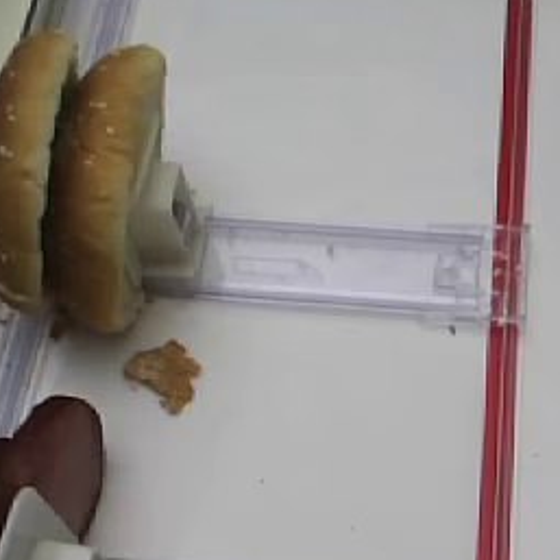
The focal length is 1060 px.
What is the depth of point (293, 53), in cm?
42.3
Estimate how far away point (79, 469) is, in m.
0.310
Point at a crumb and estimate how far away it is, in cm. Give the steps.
Position in the image: (166, 369)
Opposite edges: (142, 351), (192, 393)
Apparent size = √((192 - 142)² + (393 - 351)²) = 65 px
Actual size ≈ 2.3 cm
Distance from the camera = focal length × actual size / apparent size = 1060 × 2.3 / 65 = 37.5 cm
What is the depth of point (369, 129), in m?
0.405
